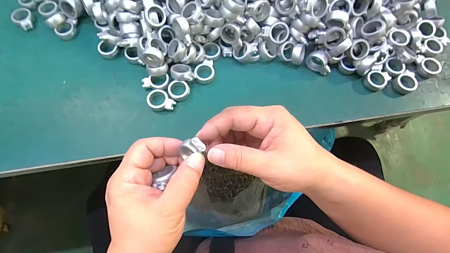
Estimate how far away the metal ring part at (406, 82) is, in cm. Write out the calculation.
Edge pixels: (393, 87), (414, 73)
True span: about 3.4 cm
Span in the image = sqrt((414 - 393)^2 + (87 - 73)^2) = 25 px
Focal length: about 230 px
Depth = focal length * true span / span in the image = 230 * 3.4 / 25 = 31.3 cm
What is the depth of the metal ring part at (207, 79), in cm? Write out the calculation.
Edge pixels: (205, 59), (205, 84)
True span: about 3.2 cm
Span in the image = 84 - 59 = 25 px
Depth = focal length * true span / span in the image = 230 * 3.2 / 25 = 29.4 cm
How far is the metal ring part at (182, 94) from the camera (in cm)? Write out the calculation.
Edge pixels: (167, 90), (190, 90)
True span: about 2.9 cm
Span in the image = 190 - 167 = 23 px
Depth = focal length * true span / span in the image = 230 * 2.9 / 23 = 29.0 cm
